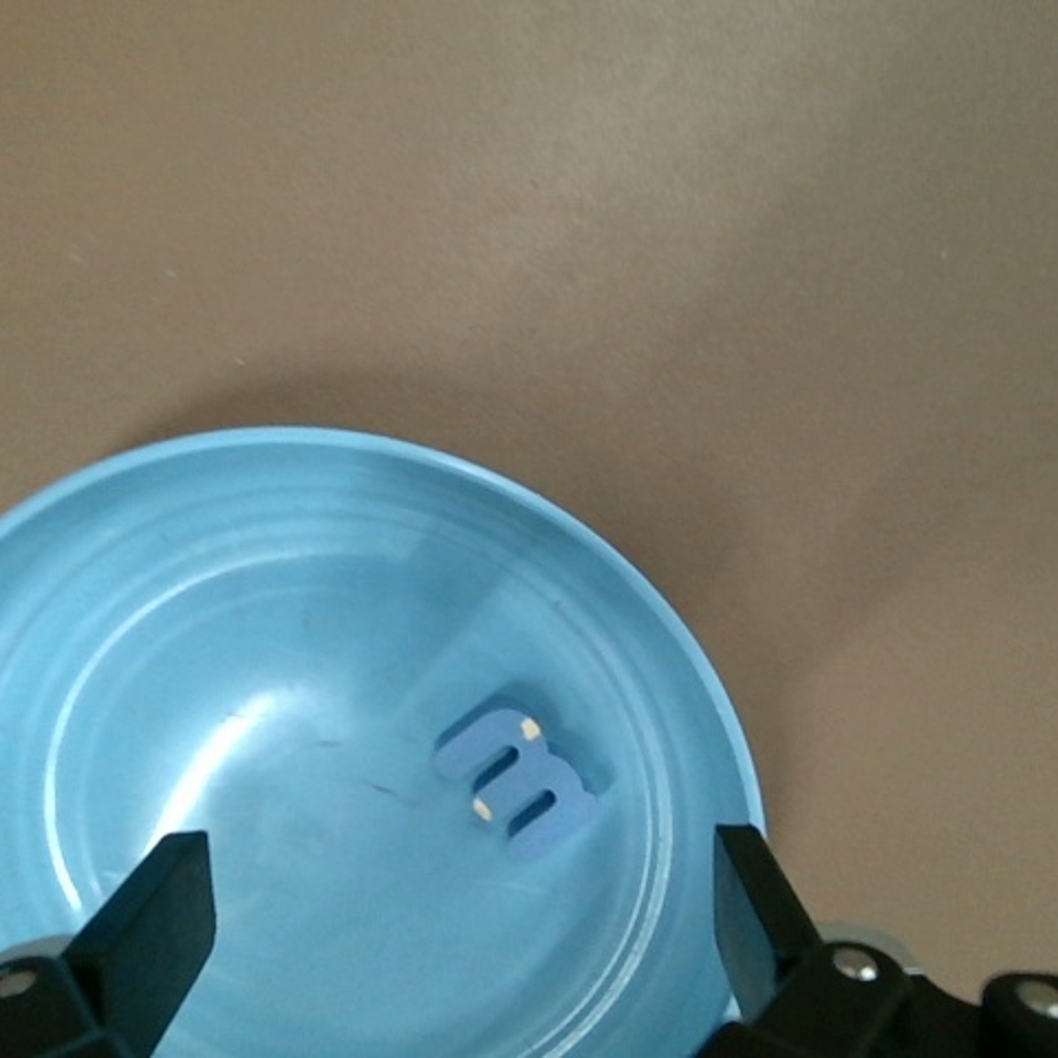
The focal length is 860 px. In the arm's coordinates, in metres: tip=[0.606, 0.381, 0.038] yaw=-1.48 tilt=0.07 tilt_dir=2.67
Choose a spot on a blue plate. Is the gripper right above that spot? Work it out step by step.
Blue plate: at (457, 754)
Going straight down, the gripper lands at: (474, 770)
Error right in the picture ≈ -0.004 m
Error up in the picture ≈ 0.003 m
Picture right, in the arm's axes = (cos(yaw), sin(yaw)) = (cos(-1.48), sin(-1.48)) = (0.091, -0.996)
Picture up, in the arm's axes = (-sin(yaw), cos(yaw)) = (0.996, 0.091)
Move = error right · picture right + error up · picture up = -0.004 · (0.091, -0.996) + 0.003 · (0.996, 0.091) = (0.003, 0.004) m
Target = tip + move = (0.606, 0.381) + (0.003, 0.004) = (0.609, 0.385) m
Distance to move = √(0.003² + 0.004²) = 0.005 m
Lined up (within 0.02 m)? 0.005 < 0.02, so yes
